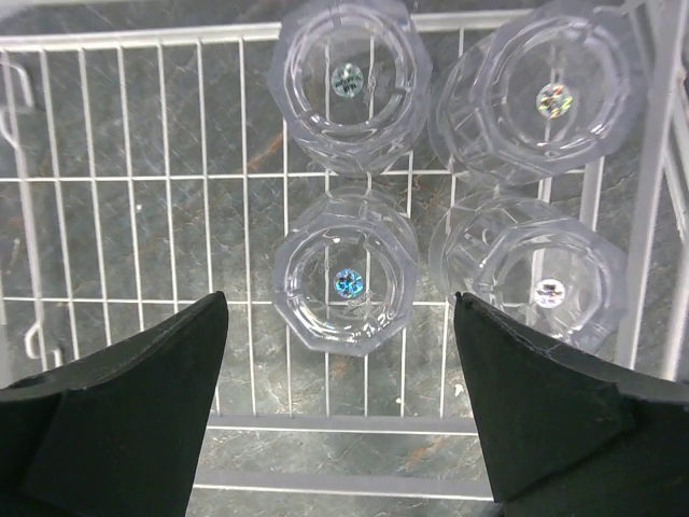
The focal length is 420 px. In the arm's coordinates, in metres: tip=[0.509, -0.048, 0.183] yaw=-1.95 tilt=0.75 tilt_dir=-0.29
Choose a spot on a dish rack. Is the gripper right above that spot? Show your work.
Dish rack: at (444, 419)
Spot straight below the gripper: (358, 250)
Error right in the image ≈ 0.071 m
Error up in the image ≈ -0.138 m
Image right, in the arm's axes = (cos(yaw), sin(yaw)) = (cos(-1.95), sin(-1.95)) = (-0.370, -0.929)
Image up, in the arm's axes = (-sin(yaw), cos(yaw)) = (0.929, -0.370)
Move = error right × image right + error up × image up = 0.071 × (-0.370, -0.929) + (-0.138) × (0.929, -0.370) = (-0.154, -0.015) m
Target = tip + move = (0.509, -0.048) + (-0.154, -0.015) = (0.355, -0.063) m
Distance to move = √((-0.154)² + (-0.015)²) = 0.155 m
Lined up (within 0.02 m)? 0.155 ≥ 0.02, so no
